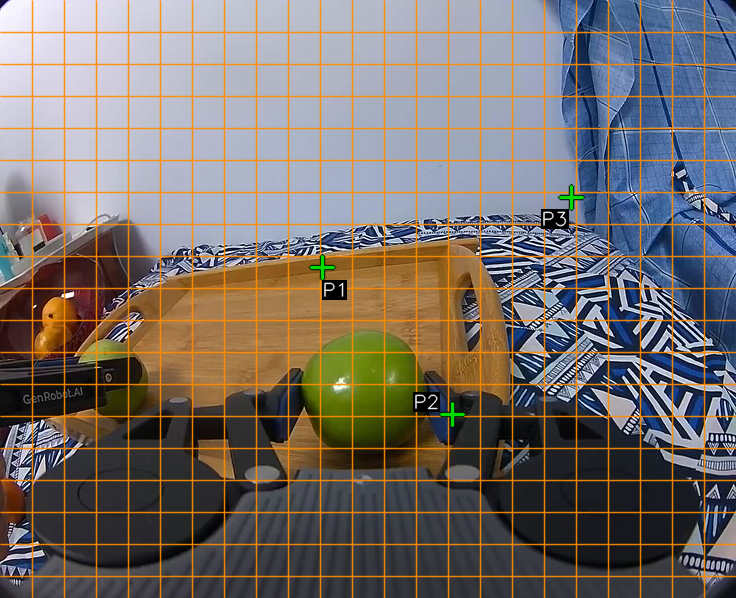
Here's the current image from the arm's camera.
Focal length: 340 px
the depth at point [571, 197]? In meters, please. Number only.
0.527
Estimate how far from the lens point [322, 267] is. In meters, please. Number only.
0.353
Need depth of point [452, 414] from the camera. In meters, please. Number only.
0.094
